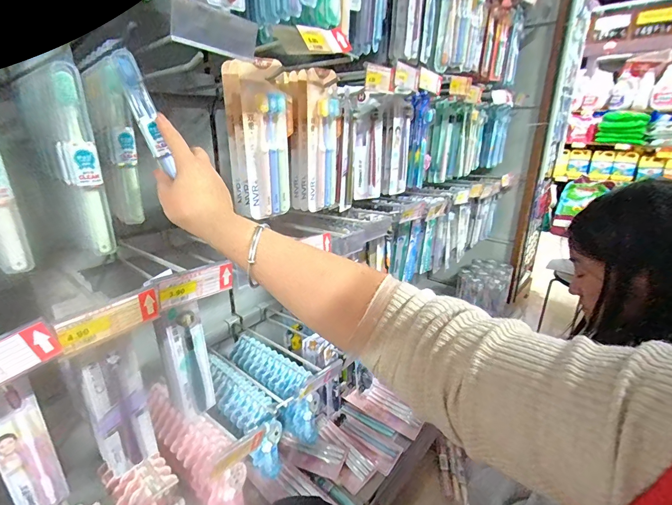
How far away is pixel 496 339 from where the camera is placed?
239 mm

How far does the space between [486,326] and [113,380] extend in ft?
1.462

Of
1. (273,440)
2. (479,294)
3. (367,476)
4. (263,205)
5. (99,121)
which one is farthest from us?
(479,294)

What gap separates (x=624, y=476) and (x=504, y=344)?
0.086m

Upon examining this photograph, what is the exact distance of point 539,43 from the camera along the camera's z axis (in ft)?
3.829

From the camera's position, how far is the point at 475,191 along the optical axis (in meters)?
1.180

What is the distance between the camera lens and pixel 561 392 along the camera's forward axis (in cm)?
19.6

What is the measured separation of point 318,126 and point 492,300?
121.7 centimetres

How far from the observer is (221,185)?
0.399 meters

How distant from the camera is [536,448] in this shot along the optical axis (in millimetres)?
201

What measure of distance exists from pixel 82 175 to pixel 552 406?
452 mm

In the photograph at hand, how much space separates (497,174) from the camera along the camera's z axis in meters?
1.489

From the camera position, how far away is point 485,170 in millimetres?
1423

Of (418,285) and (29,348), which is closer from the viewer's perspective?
(29,348)

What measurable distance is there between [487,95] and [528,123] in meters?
0.500

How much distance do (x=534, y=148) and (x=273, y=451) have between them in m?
1.494

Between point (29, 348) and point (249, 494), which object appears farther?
point (249, 494)

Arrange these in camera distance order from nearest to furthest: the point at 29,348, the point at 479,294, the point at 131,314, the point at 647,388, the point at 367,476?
the point at 647,388 → the point at 29,348 → the point at 131,314 → the point at 367,476 → the point at 479,294

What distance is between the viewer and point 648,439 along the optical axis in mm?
162

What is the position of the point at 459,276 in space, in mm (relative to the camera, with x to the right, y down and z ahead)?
(552, 107, 1554)

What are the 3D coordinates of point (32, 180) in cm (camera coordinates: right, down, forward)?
(-45.3, -10.7, 52.1)

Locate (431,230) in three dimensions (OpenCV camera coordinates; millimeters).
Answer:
(293, -66, 1070)
